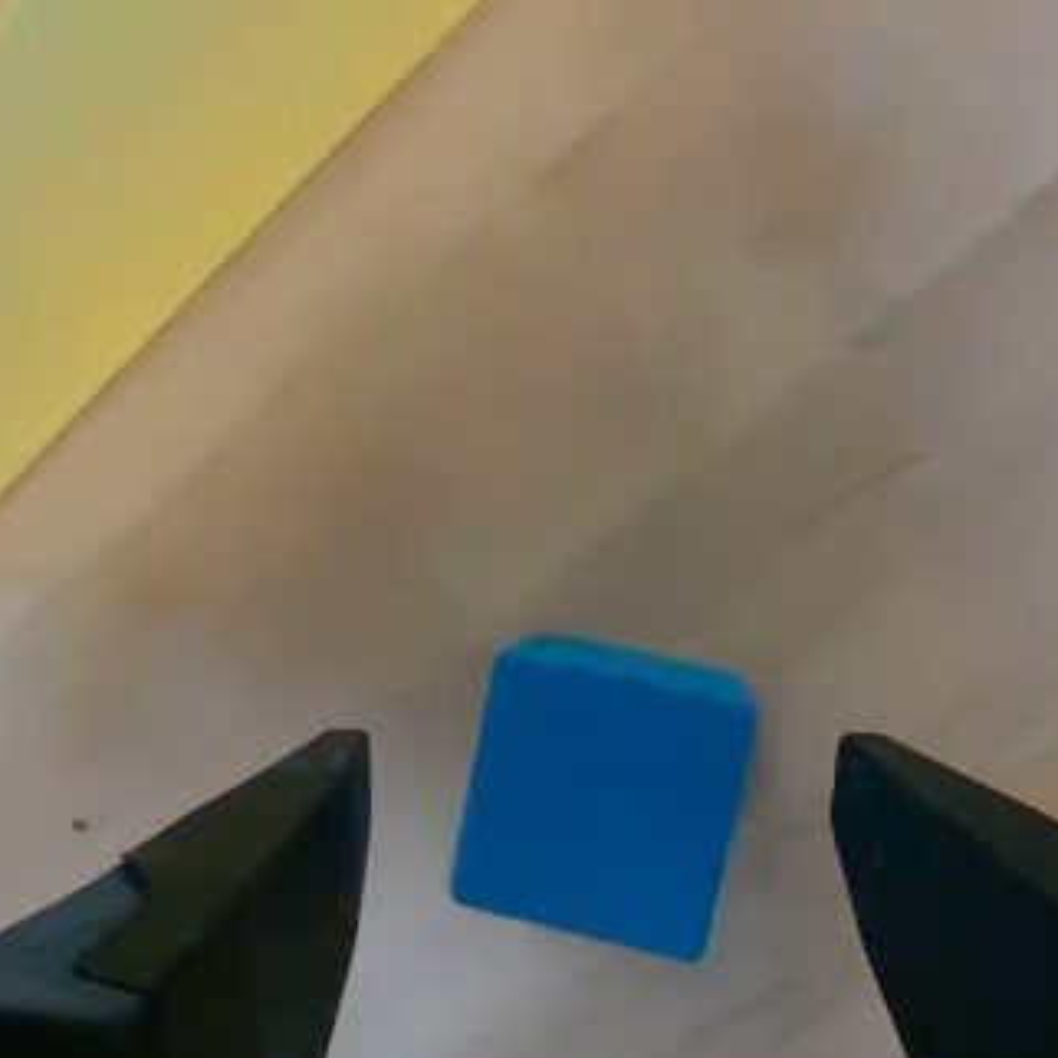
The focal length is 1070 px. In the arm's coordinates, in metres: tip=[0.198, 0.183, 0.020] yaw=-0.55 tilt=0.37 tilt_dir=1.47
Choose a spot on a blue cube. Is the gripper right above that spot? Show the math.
Blue cube: at (599, 800)
Spot straight below the gripper: (637, 756)
Offset right in the image: about -0.004 m
Offset up in the image: about -0.006 m
Image right, in the arm's axes = (cos(yaw), sin(yaw)) = (cos(-0.55), sin(-0.55)) = (0.853, -0.523)
Image up, in the arm's axes = (-sin(yaw), cos(yaw)) = (0.523, 0.853)
Move = offset right * image right + offset up * image up = -0.004 * (0.853, -0.523) + (-0.006) * (0.523, 0.853) = (-0.007, -0.003) m
Goal = tip + move = (0.198, 0.183) + (-0.007, -0.003) = (0.191, 0.180) m
Length of the move = sqrt((-0.007)^2 + (-0.003)^2) = 0.008 m
Lined up (within 0.02 m)? 0.008 < 0.02, so yes
